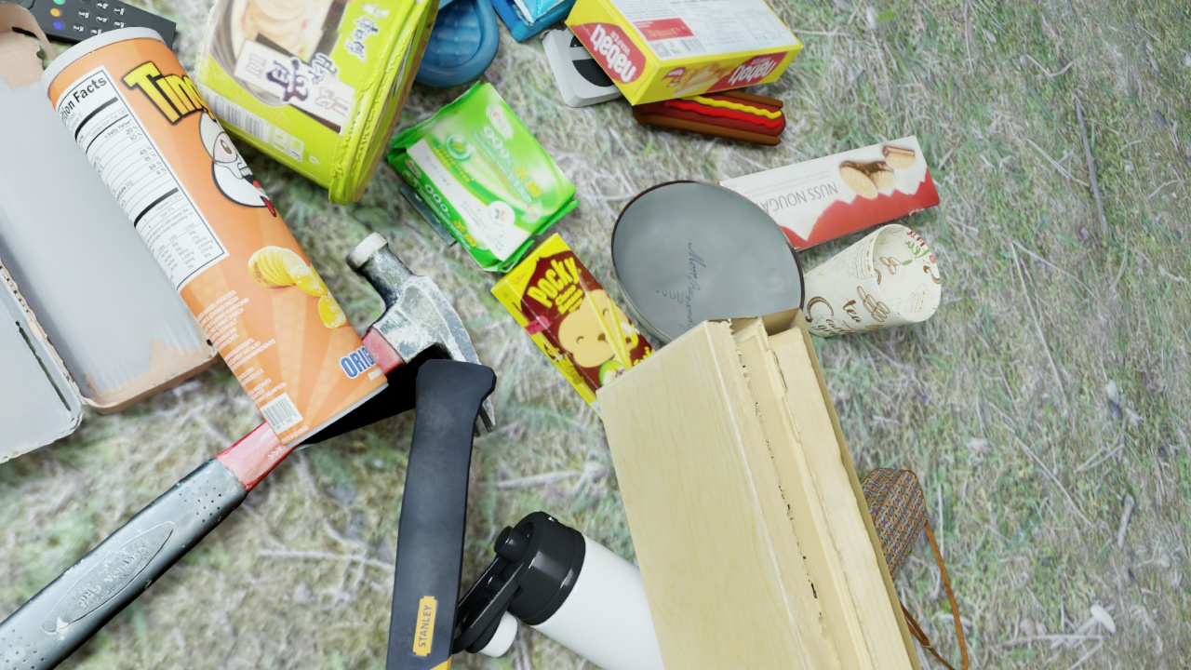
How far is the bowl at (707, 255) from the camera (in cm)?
63.8
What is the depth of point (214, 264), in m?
0.405
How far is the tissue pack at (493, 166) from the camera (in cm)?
58.8
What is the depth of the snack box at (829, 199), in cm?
76.1
